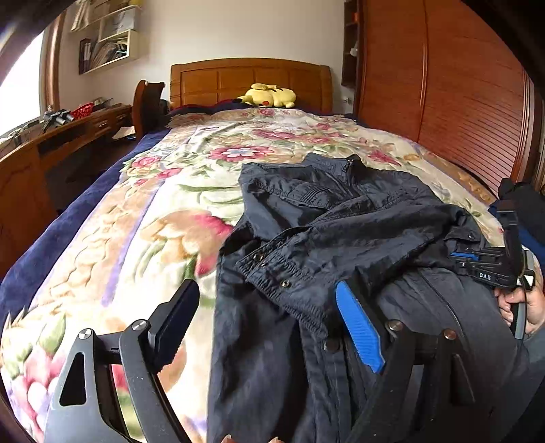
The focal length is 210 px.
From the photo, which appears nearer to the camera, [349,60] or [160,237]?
[160,237]

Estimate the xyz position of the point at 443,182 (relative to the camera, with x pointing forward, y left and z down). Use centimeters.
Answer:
(55.4, -65.1, -17.6)

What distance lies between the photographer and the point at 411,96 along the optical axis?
910mm

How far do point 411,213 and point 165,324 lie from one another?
0.36 m

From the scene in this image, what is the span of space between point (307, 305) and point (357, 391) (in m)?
0.10

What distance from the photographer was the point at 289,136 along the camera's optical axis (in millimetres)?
899

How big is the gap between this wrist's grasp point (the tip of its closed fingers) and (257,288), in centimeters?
10.2

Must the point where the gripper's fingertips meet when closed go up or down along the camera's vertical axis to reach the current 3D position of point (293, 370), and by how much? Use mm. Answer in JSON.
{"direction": "down", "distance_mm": 81}

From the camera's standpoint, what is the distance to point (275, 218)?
311mm

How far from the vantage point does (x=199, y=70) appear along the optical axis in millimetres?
1378

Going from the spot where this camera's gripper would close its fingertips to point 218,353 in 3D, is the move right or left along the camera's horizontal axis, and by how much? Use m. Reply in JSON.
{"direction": "left", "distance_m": 0.039}

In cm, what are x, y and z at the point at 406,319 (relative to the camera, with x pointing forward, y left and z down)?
(17.3, -14.9, 9.5)

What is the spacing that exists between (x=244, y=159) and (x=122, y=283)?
477mm

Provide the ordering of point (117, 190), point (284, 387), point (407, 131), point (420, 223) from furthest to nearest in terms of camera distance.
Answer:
point (407, 131) > point (117, 190) > point (420, 223) > point (284, 387)

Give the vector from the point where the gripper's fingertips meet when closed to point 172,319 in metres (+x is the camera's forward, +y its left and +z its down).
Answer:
(-0.054, 0.039, 0.002)

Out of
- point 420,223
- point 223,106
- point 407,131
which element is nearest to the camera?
point 420,223

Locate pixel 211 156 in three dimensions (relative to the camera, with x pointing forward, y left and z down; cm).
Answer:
(62.2, 17.6, -23.3)

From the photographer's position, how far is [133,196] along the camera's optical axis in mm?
419

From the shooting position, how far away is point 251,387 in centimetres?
12.5

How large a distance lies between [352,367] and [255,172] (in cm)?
38.2

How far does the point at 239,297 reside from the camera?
0.21 metres

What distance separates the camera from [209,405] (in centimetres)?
10.9

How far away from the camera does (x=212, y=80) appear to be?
145.5 cm

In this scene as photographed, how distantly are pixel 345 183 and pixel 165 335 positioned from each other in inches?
19.67

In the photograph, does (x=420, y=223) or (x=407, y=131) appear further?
(x=407, y=131)

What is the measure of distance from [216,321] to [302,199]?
248 mm

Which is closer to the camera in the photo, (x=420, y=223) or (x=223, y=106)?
(x=420, y=223)
